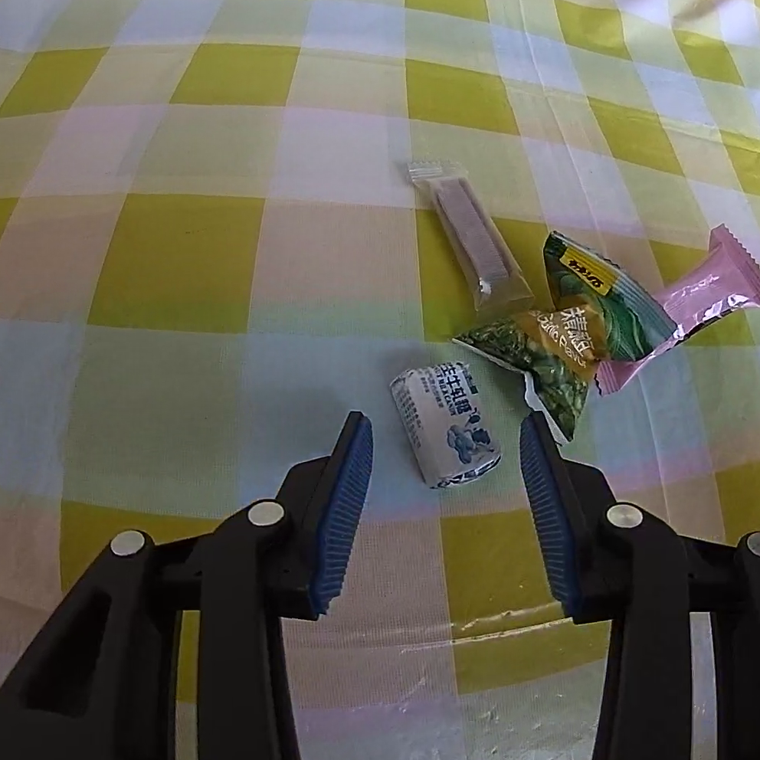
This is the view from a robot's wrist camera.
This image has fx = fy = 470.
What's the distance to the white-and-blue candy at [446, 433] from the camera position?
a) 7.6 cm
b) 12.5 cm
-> b
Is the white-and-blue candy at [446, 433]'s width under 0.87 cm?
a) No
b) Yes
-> a
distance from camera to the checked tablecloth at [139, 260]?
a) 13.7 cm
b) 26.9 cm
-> a
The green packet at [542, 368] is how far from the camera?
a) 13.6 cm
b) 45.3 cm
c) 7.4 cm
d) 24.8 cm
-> a
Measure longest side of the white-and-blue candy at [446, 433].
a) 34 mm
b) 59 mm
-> a
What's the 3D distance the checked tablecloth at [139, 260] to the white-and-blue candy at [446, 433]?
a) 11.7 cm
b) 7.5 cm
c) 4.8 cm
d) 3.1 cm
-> a
